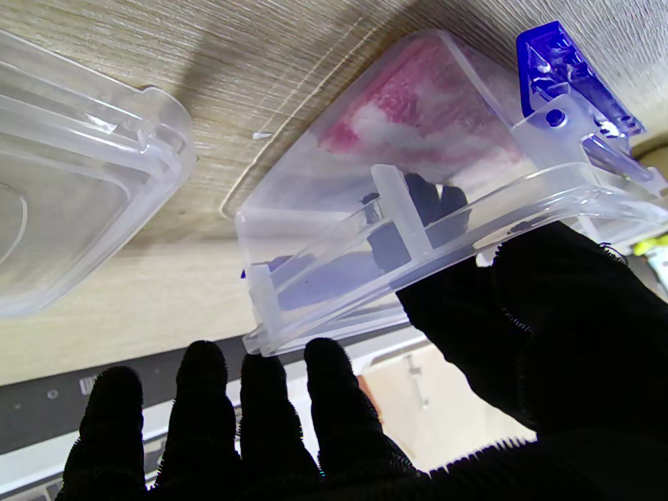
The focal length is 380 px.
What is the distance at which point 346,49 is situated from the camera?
4.53 inches

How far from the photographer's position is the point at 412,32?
0.118m

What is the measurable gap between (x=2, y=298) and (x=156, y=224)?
0.095 meters

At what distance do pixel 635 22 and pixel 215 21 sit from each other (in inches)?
6.44

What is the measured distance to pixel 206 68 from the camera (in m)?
0.101

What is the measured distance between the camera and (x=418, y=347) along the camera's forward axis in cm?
78.0

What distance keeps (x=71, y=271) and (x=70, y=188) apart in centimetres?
7.4

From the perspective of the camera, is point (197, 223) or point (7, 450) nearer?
point (197, 223)

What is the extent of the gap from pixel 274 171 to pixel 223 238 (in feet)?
0.275

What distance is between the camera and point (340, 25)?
106 mm

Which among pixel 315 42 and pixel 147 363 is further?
pixel 147 363

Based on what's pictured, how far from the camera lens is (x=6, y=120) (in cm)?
9.0

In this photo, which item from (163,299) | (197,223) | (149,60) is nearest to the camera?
(149,60)

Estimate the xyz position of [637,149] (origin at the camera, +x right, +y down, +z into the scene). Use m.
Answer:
(0.240, -0.080, 0.327)

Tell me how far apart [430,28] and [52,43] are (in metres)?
0.103

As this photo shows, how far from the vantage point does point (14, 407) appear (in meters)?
0.325

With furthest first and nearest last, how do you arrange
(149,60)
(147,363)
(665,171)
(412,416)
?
(412,416), (147,363), (665,171), (149,60)

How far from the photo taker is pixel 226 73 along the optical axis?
4.16 inches

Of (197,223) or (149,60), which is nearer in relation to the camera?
(149,60)

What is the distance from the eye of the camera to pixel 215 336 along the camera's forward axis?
1.502ft

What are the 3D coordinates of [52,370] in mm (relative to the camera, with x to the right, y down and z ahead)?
(-268, 115, 335)

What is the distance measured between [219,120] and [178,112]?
1.4cm

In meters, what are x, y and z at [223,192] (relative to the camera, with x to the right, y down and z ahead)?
(-0.048, -0.025, 0.158)
